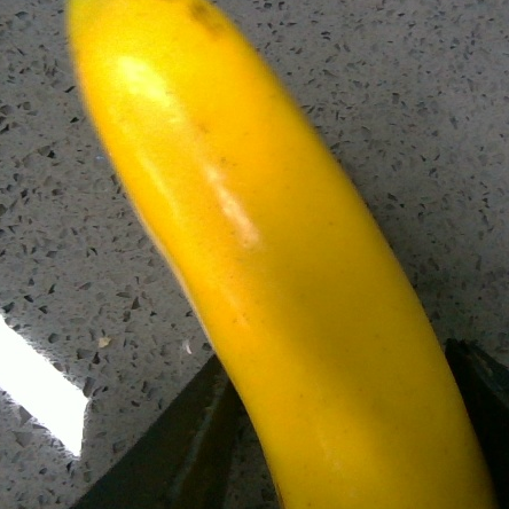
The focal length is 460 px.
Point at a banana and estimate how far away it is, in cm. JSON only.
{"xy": [279, 255], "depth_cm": 6.6}
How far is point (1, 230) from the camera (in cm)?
9.6
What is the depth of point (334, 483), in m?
0.066
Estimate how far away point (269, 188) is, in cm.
6.7
